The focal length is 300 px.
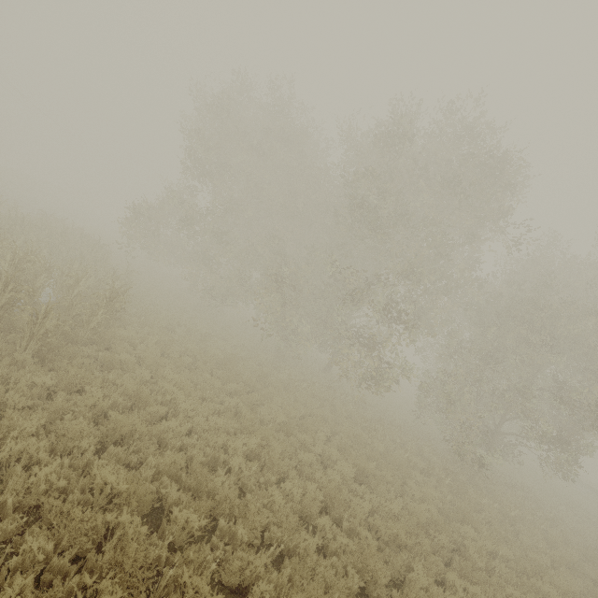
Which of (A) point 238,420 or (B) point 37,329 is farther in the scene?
(A) point 238,420

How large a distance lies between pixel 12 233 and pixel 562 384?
2604cm

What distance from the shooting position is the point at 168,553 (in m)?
4.61

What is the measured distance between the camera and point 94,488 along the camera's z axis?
4867 mm

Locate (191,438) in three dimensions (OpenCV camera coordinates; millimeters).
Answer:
(-2641, 3418, 7316)

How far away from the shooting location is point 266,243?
19000 mm

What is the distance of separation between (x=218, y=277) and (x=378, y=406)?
13860 mm

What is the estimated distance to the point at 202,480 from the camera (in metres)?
6.08

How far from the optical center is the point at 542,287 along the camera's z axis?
15445mm

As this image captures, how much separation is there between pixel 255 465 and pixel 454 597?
4859mm

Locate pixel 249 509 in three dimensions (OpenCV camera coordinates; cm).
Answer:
(-98, 415, 589)

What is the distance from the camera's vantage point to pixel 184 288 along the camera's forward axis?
26.6 m

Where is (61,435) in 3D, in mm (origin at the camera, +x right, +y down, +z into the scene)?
(-4688, 2699, 5895)

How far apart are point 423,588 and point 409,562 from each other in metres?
0.79

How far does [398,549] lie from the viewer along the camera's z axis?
7.23 m

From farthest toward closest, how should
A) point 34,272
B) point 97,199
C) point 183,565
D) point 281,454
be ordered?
point 97,199
point 34,272
point 281,454
point 183,565

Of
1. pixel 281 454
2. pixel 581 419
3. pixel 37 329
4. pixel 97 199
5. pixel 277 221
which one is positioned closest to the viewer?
pixel 37 329

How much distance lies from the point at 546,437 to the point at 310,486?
510 inches

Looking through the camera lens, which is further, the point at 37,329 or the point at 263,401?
the point at 263,401

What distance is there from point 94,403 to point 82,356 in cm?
223

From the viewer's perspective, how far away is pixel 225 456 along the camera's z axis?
730 cm

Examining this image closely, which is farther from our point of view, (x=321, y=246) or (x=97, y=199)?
(x=97, y=199)

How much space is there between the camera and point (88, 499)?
486 centimetres
